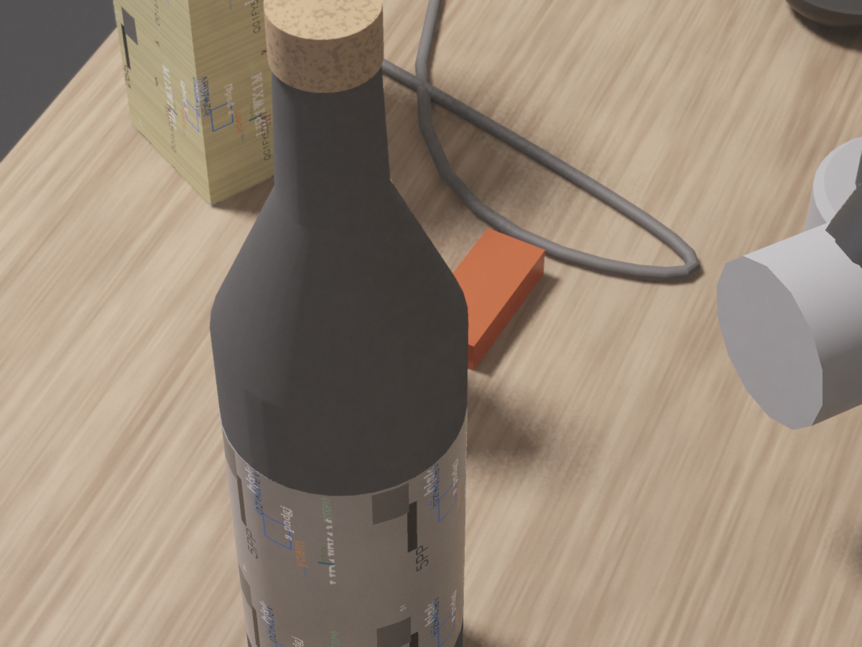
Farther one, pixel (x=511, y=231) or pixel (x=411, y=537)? pixel (x=511, y=231)
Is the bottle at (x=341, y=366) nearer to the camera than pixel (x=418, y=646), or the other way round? bottle at (x=341, y=366)
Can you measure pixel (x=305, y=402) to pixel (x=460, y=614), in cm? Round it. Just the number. 15
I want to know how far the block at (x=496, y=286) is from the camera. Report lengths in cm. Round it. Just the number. 83
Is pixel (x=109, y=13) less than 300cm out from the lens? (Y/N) Y
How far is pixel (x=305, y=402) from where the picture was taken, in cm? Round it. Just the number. 55
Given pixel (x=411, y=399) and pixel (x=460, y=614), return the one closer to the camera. pixel (x=411, y=399)
